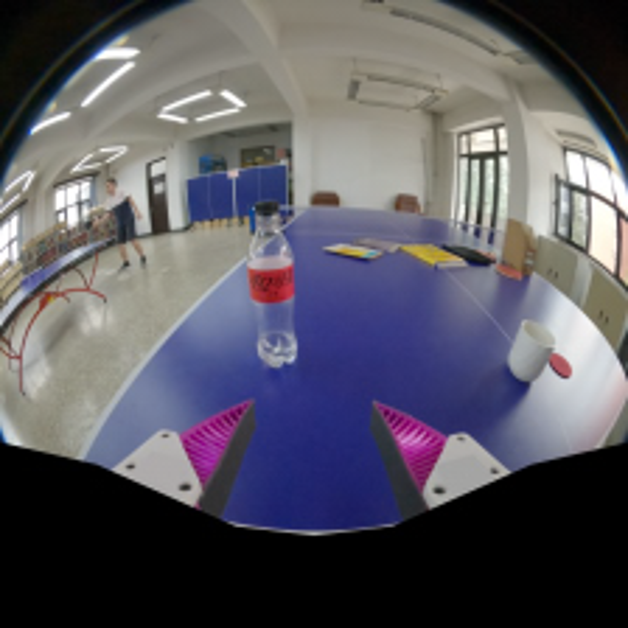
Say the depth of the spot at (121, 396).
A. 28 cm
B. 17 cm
A
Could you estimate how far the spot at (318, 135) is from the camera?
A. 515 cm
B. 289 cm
A
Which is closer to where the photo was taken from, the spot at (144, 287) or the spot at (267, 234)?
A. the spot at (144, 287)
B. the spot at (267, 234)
B
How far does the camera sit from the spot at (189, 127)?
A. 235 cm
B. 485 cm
B
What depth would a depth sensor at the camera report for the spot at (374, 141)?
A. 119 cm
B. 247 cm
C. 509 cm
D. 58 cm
C
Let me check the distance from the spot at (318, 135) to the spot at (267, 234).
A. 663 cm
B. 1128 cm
A
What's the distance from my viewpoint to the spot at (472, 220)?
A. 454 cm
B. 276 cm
A
